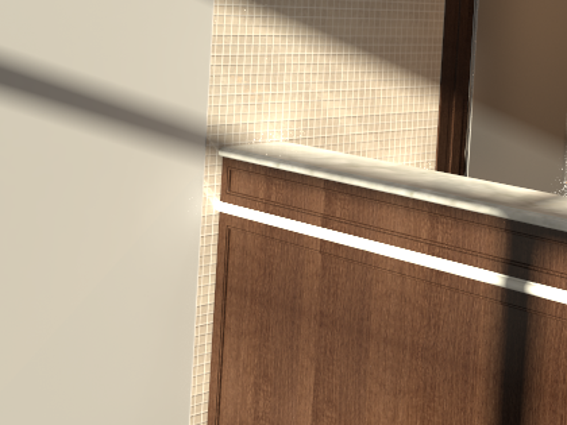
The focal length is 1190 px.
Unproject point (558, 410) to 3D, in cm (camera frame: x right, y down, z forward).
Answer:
(71, 50, 322)

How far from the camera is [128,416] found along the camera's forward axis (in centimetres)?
394

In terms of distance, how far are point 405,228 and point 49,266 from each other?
3.46 feet

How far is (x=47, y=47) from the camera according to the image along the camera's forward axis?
3445mm

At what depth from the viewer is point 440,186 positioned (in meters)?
3.48

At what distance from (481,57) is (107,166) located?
1943 mm

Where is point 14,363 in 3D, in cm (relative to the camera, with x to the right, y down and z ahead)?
(-78, 43, 358)

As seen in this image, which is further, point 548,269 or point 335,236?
point 335,236

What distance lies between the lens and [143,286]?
3.88 m

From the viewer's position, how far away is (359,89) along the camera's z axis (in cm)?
446

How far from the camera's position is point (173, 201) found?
3904 millimetres

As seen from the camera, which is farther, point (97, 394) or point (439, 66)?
point (439, 66)

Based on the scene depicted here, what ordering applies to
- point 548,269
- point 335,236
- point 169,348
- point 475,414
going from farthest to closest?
point 169,348 → point 335,236 → point 475,414 → point 548,269

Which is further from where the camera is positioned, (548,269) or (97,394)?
(97,394)

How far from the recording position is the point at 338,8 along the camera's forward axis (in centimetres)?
429

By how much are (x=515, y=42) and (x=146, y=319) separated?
2.16m

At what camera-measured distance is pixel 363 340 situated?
3666 millimetres

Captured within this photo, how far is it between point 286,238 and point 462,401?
77cm

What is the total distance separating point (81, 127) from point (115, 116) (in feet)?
0.42

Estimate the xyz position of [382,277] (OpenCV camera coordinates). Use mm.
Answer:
(292, 185, 3588)

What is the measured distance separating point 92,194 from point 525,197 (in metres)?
1.29

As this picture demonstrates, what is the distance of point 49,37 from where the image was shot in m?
3.44

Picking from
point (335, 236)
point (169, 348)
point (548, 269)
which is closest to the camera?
point (548, 269)
